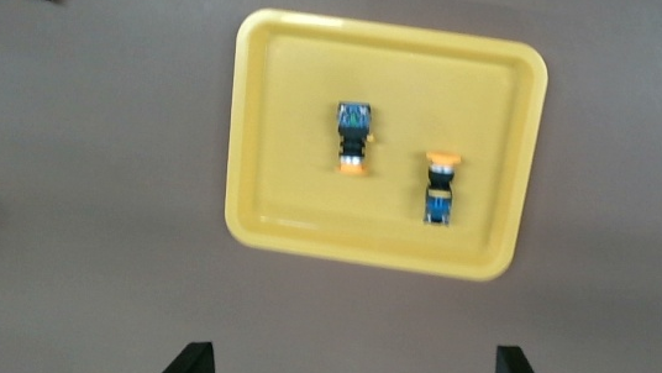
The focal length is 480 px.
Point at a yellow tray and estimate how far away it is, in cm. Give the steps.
Position in the image: (465, 95)
Opposite edges: (231, 123), (529, 166)
Size in the image = sqrt((529 - 231)**2 + (166 - 123)**2) = 301 px
Actual size ~ 33.2 cm
Distance = focal length * actual size / size in the image = 480 * 33.2 / 301 = 52.9 cm
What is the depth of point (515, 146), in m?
0.529
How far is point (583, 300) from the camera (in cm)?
57.5
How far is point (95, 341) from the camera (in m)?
0.626
